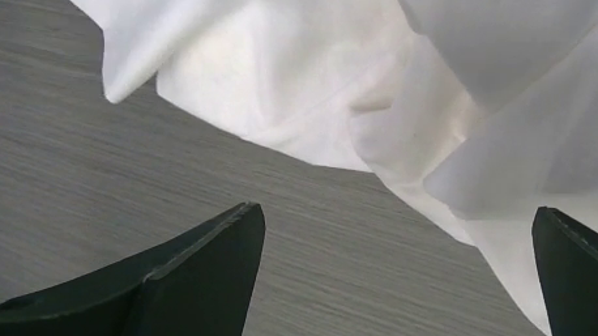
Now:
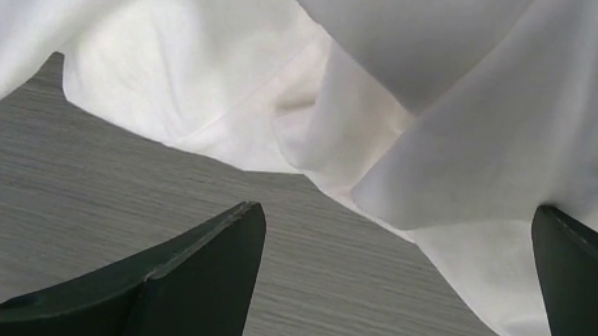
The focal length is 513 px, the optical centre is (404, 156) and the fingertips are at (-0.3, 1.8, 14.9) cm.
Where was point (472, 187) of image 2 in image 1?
[530, 184]
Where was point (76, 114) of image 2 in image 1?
[164, 108]
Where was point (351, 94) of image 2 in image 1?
[424, 99]
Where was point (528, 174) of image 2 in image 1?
[581, 176]
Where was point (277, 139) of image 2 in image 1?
[351, 136]
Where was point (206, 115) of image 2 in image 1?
[288, 112]
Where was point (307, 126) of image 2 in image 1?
[381, 124]
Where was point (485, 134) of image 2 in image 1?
[546, 136]
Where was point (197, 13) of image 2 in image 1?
[295, 23]
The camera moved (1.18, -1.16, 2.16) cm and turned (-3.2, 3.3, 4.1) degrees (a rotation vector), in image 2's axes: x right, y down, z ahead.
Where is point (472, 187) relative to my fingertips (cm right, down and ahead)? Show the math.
In image 1: (530, 184)
Lens distortion: small
Corrected for the turn = (530, 184) rotated by (3.2, -3.3, -4.1) degrees = (500, 147)
Disparity in y = 147 − 187 = -40 px
Pixels from centre = 147 − 156 = -9 px
Depth = (focal length × move down − pixels from centre × move ahead) / disparity = (513 × (-1.16) − (-9) × 2.16) / (-40) = (-595.08 − (-19.44)) / (-40) = -575.64 / (-40) = 14.4 cm
Right of the camera = (x − centre x) × depth / focal length = (472 − 404) × 14.4 / 513 = 1.9 cm
Down from the camera = (y − centre y) × depth / focal length = (187 − 156) × 14.4 / 513 = 0.9 cm
Offset = (right, down, depth) − fingertips = (1.9, 0.9, 14.4) − (-0.3, 1.8, 14.9) = (2.2, -0.9, -0.5) cm
Between the fingers? maybe
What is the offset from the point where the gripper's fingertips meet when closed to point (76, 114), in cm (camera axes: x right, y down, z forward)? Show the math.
In image 1: (164, 108)
Lens distortion: small
Corrected for the turn = (164, 108) rotated by (3.2, -3.3, -4.1) degrees = (121, 96)
Disparity in x = 121 − 76 = 45 px
Pixels from centre = 121 − 404 = -283 px
Depth = (focal length × move right − pixels from centre × move ahead) / disparity = (513 × 1.18 − (-283) × 2.16) / 45 = (605.34 − (-611.28)) / 45 = 1216.62 / 45 = 27.0 cm
Right of the camera ≈ -17.4 cm
Down from the camera ≈ -2.2 cm
Offset = (right, down, depth) − fingertips = (-17.4, -2.2, 27.0) − (-0.3, 1.8, 14.9) = (-17.1, -4.0, 12.1) cm
Between the fingers? no
